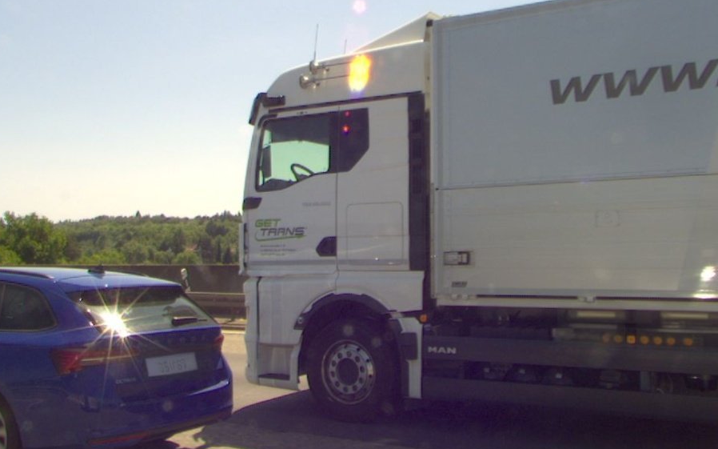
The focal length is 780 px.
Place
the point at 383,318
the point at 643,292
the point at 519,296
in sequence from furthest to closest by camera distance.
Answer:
the point at 383,318, the point at 519,296, the point at 643,292

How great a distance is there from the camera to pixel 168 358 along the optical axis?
202 inches

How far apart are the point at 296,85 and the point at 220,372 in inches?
139

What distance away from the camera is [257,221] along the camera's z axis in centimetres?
819

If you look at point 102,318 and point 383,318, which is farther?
point 383,318

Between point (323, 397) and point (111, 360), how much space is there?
438cm

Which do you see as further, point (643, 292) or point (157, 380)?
point (643, 292)

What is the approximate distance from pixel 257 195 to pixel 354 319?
1.60m

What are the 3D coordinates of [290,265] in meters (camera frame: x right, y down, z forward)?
(-0.70, 0.40, 7.91)

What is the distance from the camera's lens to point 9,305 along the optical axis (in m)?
5.47

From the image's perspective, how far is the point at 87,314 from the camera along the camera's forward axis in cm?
514

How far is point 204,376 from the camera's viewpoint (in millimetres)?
5426

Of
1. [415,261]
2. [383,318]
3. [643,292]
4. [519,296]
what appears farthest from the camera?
[383,318]

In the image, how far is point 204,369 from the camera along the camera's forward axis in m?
5.42

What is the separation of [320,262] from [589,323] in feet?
8.45

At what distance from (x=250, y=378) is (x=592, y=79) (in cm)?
360

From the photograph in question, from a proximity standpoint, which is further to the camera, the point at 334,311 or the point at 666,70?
the point at 334,311

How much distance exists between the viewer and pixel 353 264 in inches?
298

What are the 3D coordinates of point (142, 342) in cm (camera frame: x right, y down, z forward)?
(-141, 73, 500)

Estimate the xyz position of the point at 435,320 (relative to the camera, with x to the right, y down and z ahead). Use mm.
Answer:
(685, 844, 7183)

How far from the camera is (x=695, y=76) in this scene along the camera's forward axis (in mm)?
6140

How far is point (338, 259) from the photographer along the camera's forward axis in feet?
25.0

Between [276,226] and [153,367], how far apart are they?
3195 mm
